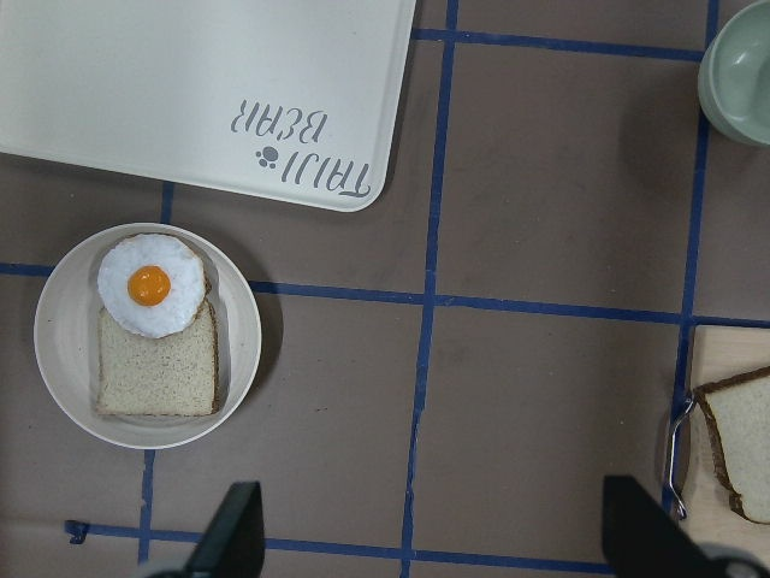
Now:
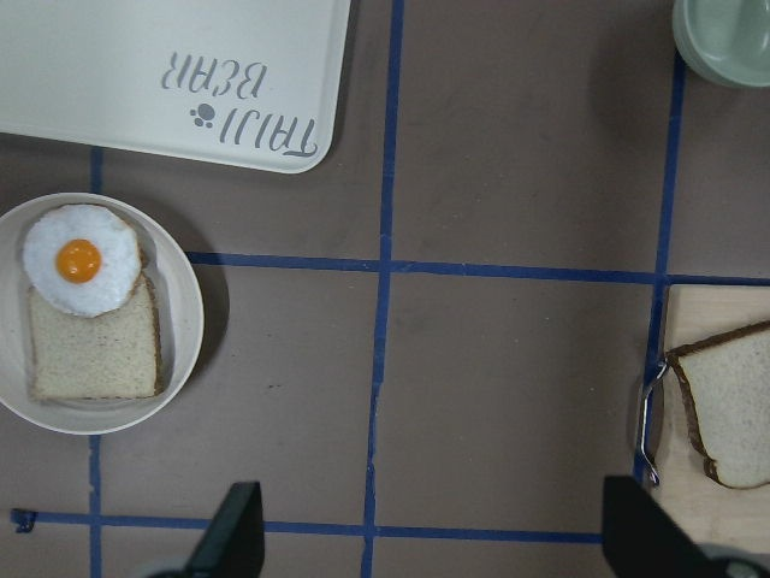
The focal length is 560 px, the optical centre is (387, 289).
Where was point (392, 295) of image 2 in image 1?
[435, 327]
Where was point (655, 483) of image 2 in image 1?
[682, 516]
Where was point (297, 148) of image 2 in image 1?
[352, 189]
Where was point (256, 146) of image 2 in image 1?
[315, 186]
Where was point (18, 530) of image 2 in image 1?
[71, 541]
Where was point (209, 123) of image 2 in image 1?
[273, 164]
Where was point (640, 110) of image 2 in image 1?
[668, 163]
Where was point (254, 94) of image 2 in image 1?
[315, 139]
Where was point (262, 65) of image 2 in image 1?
[323, 114]
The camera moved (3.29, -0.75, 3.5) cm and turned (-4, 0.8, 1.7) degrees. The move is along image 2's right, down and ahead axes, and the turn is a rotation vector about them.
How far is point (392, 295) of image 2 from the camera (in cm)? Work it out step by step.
Same point in image 1: (435, 327)
Lens distortion: small
With the camera's turn undone = (435, 327) rotated by (4, -0.8, -1.7) degrees = (428, 287)
Parallax in x = 428 − 392 = 36 px
Pixels from centre = 428 − 387 = 41 px
Depth = (focal length × move right − pixels from centre × move ahead) / parallax = (560 × 3.29 − 41 × 3.5) / 36 = (1842.4 − 143.5) / 36 = 1698.9 / 36 = 47.2 cm
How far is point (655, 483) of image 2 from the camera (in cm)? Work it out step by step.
Same point in image 1: (682, 516)
Lens distortion: small
With the camera's turn undone = (682, 516) rotated by (4, -0.8, -1.7) degrees = (671, 462)
Parallax in y = 462 − 483 = -21 px
Pixels from centre = 462 − 289 = 173 px
Depth = (focal length × move down − pixels from centre × move ahead) / parallax = (560 × (-0.75) − 173 × 3.5) / (-21) = (-420 − 605.5) / (-21) = -1025.5 / (-21) = 48.8 cm
